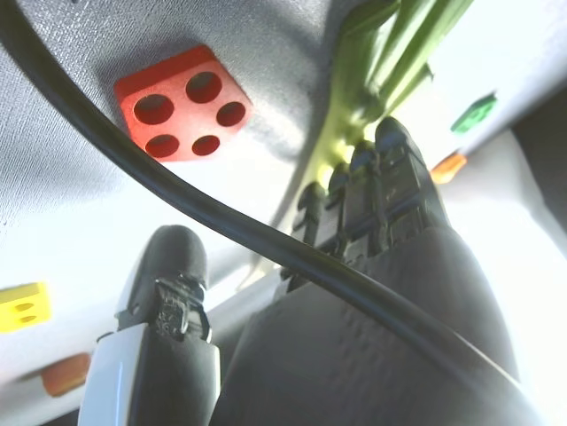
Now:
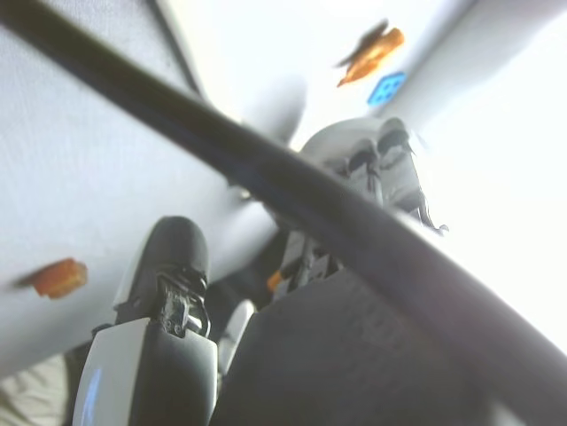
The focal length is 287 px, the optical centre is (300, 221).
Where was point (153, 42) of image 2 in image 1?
[277, 213]
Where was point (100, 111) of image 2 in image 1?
[217, 246]
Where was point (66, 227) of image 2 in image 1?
[111, 325]
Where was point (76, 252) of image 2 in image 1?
[94, 347]
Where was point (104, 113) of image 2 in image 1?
[218, 246]
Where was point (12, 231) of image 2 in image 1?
[77, 328]
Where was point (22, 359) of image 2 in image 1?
out of view
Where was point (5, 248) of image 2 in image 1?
[53, 343]
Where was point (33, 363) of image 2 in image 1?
out of view
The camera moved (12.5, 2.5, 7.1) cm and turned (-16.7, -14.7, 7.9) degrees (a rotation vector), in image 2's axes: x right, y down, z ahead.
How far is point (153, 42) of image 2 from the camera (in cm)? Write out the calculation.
In image 1: (277, 213)
Lens distortion: small
Corrected for the turn = (277, 213) rotated by (16.7, 14.7, -7.9) degrees = (345, 123)
Shift in x = 345 - 153 = 192 px
Pixels from centre = 345 - 300 = 45 px
Depth = (focal length × move right - pixels from centre × move ahead) / shift = (287 × 12.5 - 45 × 7.1) / 192 = (3587.5 - 319.5) / 192 = 3268 / 192 = 17.0 cm
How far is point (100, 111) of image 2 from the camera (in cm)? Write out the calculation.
In image 1: (217, 246)
Lens distortion: small
Corrected for the turn = (217, 246) rotated by (16.7, 14.7, -7.9) degrees = (291, 168)
Shift in x = 291 - 100 = 191 px
Pixels from centre = 291 - 300 = -9 px
Depth = (focal length × move right - pixels from centre × move ahead) / shift = (287 × 12.5 - (-9) × 7.1) / 191 = (3587.5 - (-63.9)) / 191 = 3651.4 / 191 = 19.1 cm
